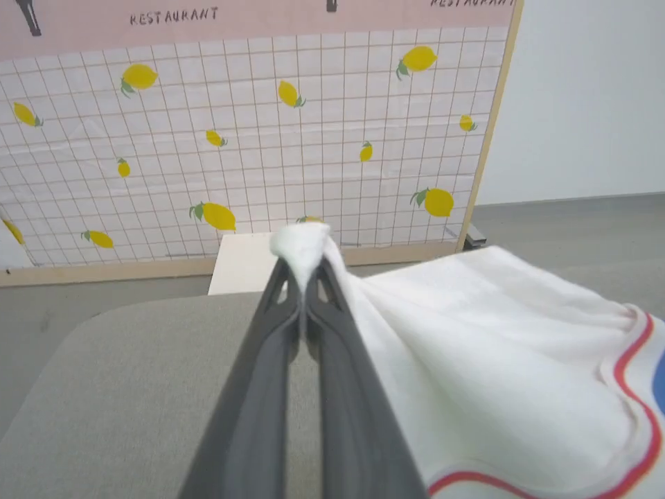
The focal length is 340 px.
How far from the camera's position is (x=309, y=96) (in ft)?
2.14

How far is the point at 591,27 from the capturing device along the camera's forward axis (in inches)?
32.19

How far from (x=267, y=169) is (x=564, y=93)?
0.78 metres

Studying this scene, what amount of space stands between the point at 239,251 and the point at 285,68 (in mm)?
396

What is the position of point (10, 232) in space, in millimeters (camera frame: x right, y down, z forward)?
(-782, -40, 717)

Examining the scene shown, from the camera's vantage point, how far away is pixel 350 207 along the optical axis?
0.81 m

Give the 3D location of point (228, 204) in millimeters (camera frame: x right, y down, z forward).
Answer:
(-242, -104, 763)

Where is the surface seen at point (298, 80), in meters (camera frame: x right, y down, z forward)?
(-0.065, -0.323, 0.631)

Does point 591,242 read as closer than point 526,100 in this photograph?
No

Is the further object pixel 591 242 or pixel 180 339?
pixel 591 242

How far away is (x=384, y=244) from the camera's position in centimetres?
89.2

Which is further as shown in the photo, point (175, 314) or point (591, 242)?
point (591, 242)

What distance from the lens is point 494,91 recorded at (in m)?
0.70

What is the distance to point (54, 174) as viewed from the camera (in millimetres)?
658

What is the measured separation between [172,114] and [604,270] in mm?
730

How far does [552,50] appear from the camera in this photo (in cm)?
83.5

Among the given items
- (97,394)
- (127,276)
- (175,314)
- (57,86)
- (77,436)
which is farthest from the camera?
(127,276)

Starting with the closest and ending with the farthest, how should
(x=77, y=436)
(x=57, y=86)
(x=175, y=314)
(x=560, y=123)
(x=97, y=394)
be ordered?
(x=77, y=436) < (x=97, y=394) < (x=175, y=314) < (x=57, y=86) < (x=560, y=123)

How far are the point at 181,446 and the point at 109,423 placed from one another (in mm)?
74

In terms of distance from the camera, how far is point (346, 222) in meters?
0.84

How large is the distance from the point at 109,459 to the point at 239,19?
0.65m

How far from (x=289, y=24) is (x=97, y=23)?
1.102 feet

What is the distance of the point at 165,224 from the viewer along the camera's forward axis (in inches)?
30.36
